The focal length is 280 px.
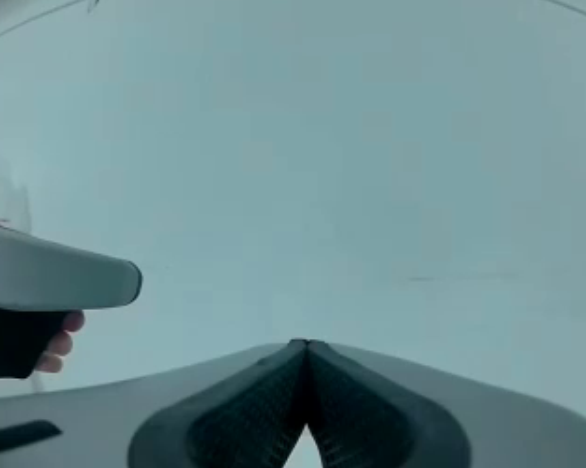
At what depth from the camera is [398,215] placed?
2.228 feet

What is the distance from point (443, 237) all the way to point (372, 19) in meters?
0.697

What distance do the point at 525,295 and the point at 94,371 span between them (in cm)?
124.9

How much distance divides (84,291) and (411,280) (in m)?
0.682

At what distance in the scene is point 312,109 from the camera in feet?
2.345

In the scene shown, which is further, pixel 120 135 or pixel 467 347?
pixel 120 135

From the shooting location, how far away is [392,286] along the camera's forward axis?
67.1 centimetres

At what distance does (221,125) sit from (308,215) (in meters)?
0.350

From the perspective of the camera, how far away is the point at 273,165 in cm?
71.7

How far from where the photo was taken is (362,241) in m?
0.685

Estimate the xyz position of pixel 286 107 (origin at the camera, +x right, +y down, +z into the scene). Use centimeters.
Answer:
(-2.0, -34.6, 72.1)

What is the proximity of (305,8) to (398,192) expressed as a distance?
66.0 cm

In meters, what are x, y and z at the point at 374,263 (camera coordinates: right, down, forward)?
(0.199, 0.076, 0.679)

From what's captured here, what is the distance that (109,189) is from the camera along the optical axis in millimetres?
752

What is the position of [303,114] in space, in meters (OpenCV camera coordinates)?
(0.026, -0.322, 0.716)

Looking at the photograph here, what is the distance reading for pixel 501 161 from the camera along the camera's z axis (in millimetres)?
654

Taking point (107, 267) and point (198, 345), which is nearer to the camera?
point (107, 267)

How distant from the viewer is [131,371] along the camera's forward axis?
2.348 ft

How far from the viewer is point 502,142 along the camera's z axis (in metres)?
0.655

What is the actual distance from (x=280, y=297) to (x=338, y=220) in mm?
238
